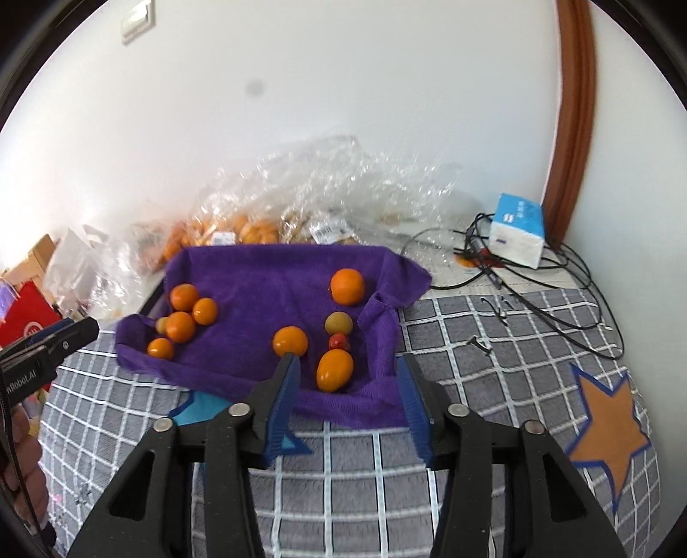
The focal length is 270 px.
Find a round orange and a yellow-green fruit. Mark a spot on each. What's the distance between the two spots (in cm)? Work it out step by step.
Round orange: pixel (346, 286), depth ~ 28.5 cm
Yellow-green fruit: pixel (338, 323), depth ~ 26.5 cm
Gap in the image plane ~ 3.8 cm
Depth gap = 28.5 - 26.5 = 2.0 cm
Distance = sqrt(gap in the image plane**2 + depth gap**2) = sqrt(3.8**2 + 2.0**2) = 4.3 cm
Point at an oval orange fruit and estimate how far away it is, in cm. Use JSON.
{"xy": [334, 369], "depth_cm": 22.2}
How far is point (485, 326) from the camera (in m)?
0.269
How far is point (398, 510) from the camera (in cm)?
15.3
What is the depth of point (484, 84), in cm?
29.7
